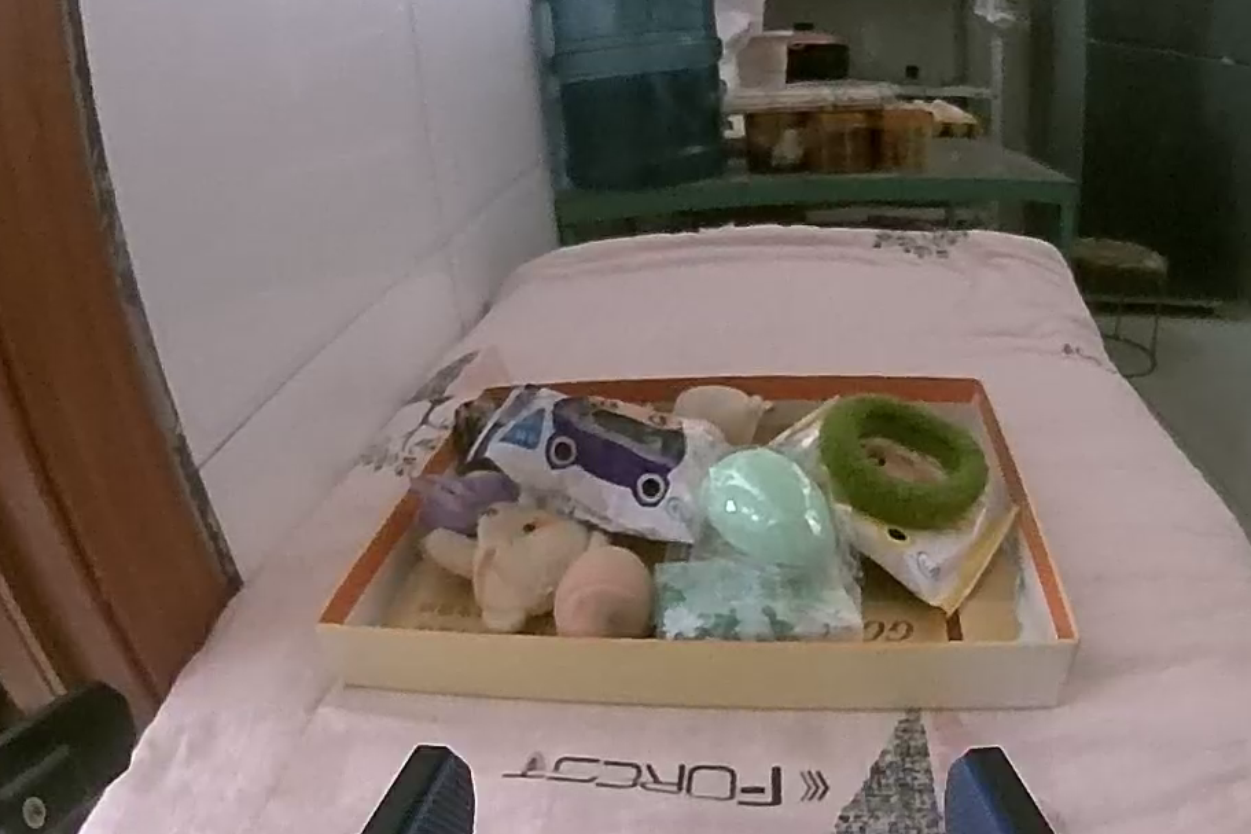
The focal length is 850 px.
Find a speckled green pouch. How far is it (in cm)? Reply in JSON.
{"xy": [753, 607], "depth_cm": 31.9}
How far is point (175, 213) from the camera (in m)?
0.346
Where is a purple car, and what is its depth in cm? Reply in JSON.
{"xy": [595, 456], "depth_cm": 36.8}
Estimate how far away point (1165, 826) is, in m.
0.252
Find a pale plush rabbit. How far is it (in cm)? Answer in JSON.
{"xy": [519, 566], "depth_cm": 35.1}
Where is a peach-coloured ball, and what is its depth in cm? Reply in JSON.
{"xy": [602, 596], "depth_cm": 32.7}
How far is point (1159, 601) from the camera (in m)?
0.351
